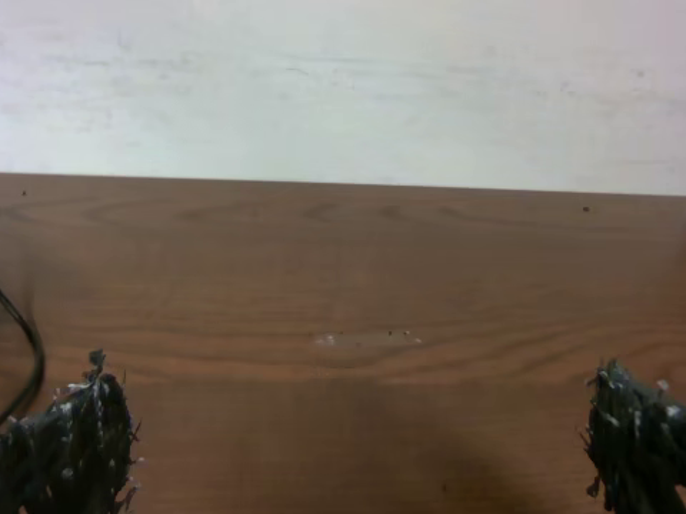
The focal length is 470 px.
| range to the surface at [665, 249] | 50.7 cm |
| 3D distance between the surface at [376, 154] and the surface at [642, 449] | 54.4 cm |
| depth offset the surface at [568, 427] relative to the surface at [642, 449] | 22.3 cm |
| closer to camera (the surface at [16, 94] vs the surface at [502, 409]) | the surface at [502, 409] |
| viewer distance to the surface at [203, 364] | 33.0 cm |
| the surface at [376, 154] depth from viewpoint | 59.4 cm |
| Euclidean the surface at [502, 409]–the surface at [16, 94] | 61.0 cm |
